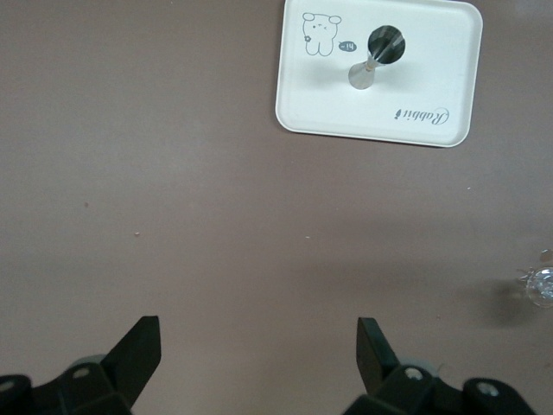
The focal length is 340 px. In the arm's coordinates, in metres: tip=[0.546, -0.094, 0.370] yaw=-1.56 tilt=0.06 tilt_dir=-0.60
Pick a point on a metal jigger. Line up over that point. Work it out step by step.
Metal jigger: pixel (386, 42)
Spot straight below the gripper: (266, 240)
Gap right in the image ≈ 0.154 m
Gap up in the image ≈ 0.254 m
Image right, in the arm's axes = (cos(yaw), sin(yaw)) = (cos(-1.56), sin(-1.56)) = (0.011, -1.000)
Image up, in the arm's axes = (-sin(yaw), cos(yaw)) = (1.000, 0.011)
Move = gap right × image right + gap up × image up = 0.154 × (0.011, -1.000) + 0.254 × (1.000, 0.011) = (0.256, -0.151) m
Goal = tip + move = (0.546, -0.094) + (0.256, -0.151) = (0.802, -0.245) m
Distance to move = √(0.256² + (-0.151)²) = 0.297 m
Lined up before moving (within 0.02 m)? 0.297 ≥ 0.02, so no
